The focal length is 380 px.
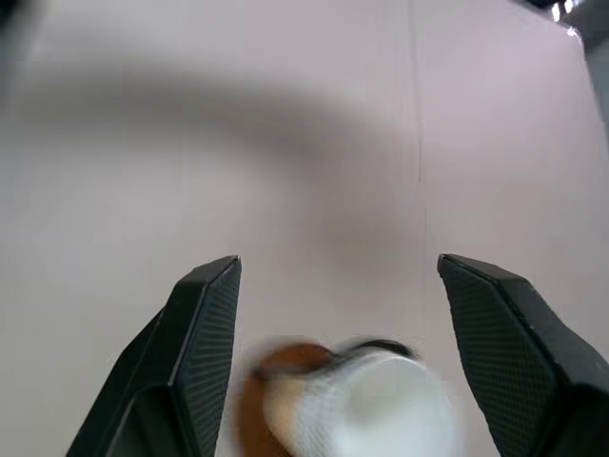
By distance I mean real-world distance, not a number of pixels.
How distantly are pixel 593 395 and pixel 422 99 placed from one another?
0.463 meters

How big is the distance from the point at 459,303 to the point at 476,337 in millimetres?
10

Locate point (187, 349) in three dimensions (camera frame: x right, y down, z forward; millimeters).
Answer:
(-19, 20, 63)

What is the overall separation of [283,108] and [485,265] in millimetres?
310

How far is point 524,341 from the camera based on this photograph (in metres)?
0.064

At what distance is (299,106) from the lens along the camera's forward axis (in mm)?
375

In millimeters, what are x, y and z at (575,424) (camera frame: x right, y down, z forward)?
(43, 31, 59)

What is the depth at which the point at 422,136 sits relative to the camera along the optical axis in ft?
1.470

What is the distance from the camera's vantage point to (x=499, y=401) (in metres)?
0.075

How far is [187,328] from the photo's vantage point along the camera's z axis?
66mm

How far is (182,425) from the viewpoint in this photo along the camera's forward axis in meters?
0.061

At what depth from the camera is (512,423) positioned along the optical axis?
70mm

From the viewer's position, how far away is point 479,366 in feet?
0.277

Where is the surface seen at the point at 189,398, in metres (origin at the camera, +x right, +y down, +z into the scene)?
(-0.018, 0.028, 0.062)

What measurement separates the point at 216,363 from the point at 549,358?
0.059 m

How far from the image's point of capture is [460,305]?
9.3cm

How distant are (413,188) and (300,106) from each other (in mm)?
153

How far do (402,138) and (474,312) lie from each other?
1.230 feet
